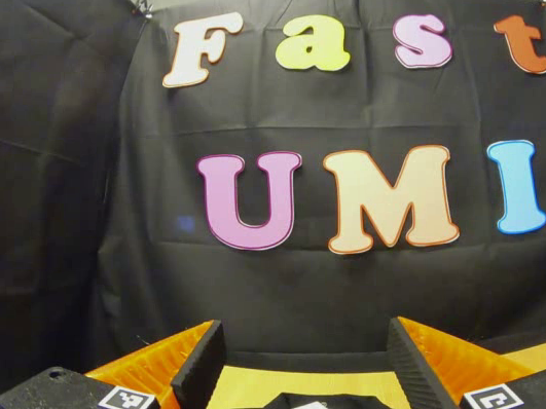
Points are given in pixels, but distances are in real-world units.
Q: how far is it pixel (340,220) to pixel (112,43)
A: 98.7 cm
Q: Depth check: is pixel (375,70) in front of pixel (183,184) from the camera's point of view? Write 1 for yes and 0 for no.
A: 1
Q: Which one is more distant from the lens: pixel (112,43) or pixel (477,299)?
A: pixel (112,43)
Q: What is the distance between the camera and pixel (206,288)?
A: 88.5 cm
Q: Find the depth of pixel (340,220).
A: 79.0 cm
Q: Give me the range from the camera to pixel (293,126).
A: 86.0 cm
